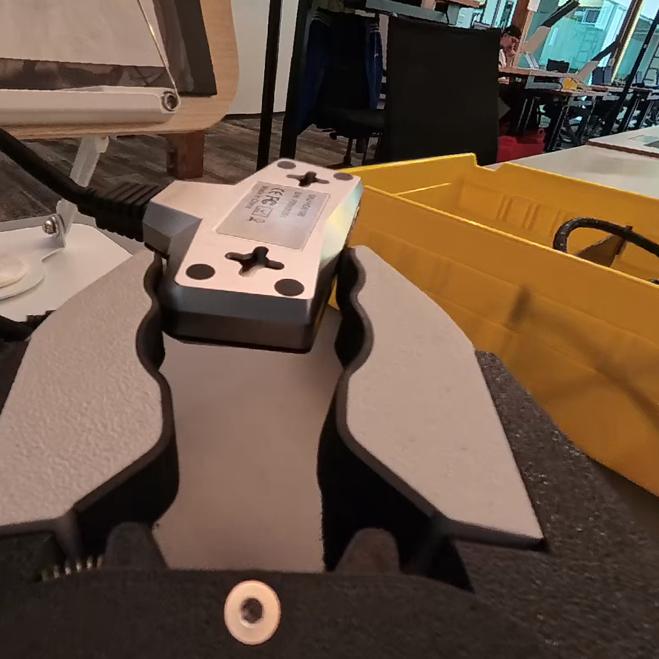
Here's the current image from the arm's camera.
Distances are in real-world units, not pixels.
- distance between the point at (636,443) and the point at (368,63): 321.8 cm
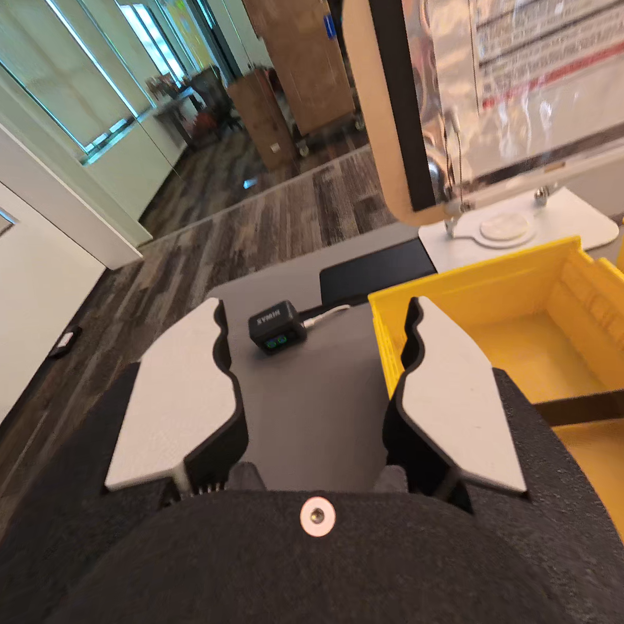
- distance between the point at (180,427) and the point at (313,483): 30.7 cm
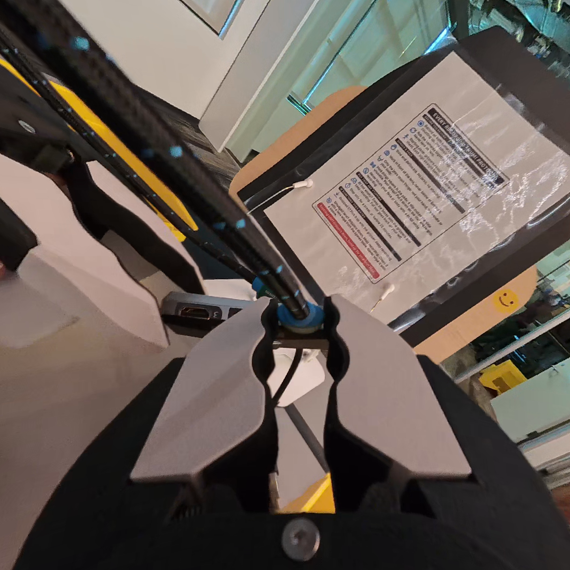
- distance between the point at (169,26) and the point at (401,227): 324.9 cm
